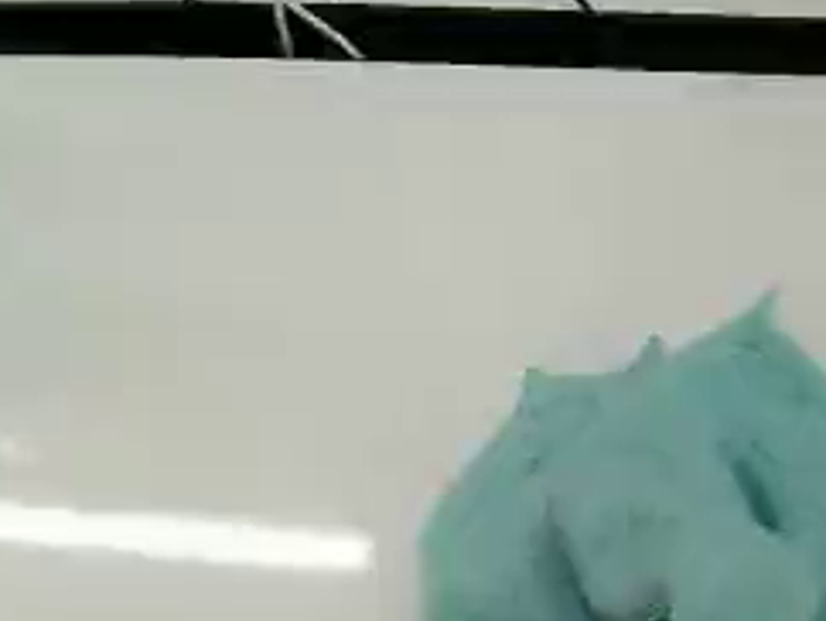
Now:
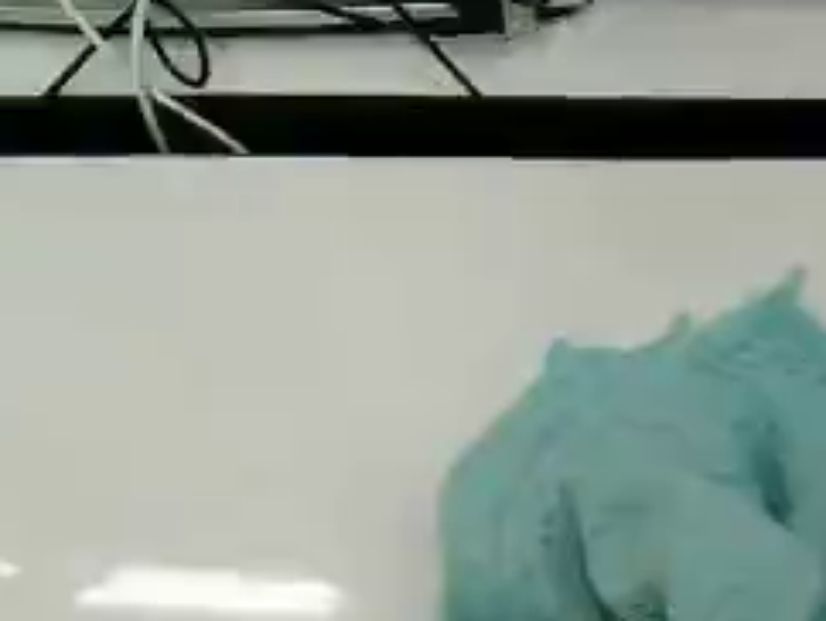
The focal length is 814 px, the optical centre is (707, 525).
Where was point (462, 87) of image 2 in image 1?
[576, 1]
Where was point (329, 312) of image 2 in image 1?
[458, 202]
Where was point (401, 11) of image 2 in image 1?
out of view
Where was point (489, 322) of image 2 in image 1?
[604, 215]
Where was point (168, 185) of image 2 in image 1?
[304, 86]
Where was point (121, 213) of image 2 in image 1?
[262, 109]
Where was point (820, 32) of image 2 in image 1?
out of view
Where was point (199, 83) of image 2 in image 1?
out of view
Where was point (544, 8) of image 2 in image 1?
out of view
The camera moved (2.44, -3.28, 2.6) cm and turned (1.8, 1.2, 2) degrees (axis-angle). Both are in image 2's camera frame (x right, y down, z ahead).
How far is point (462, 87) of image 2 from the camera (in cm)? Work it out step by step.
Match in image 1: (576, 1)
Lens distortion: small
Without the rotation = (576, 1) rotated by (-1.8, -1.2, -2) degrees = (544, 40)
Disparity in x = 544 - 462 = 82 px
Pixels from centre = 544 - 707 = -163 px
Depth = (focal length · move right - pixels from centre · move ahead) / disparity = (814 · 2.44 - (-163) · 2.6) / 82 = (1986.16 - (-423.8)) / 82 = 2409.96 / 82 = 29.4 cm
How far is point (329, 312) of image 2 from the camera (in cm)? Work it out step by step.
Match in image 1: (458, 202)
Lens distortion: small
Without the rotation = (458, 202) rotated by (-1.8, -1.2, -2) degrees = (432, 238)
Disparity in x = 432 - 329 = 103 px
Pixels from centre = 432 - 707 = -275 px
Depth = (focal length · move right - pixels from centre · move ahead) / disparity = (814 · 2.44 - (-275) · 2.6) / 103 = (1986.16 - (-715)) / 103 = 2701.16 / 103 = 26.2 cm
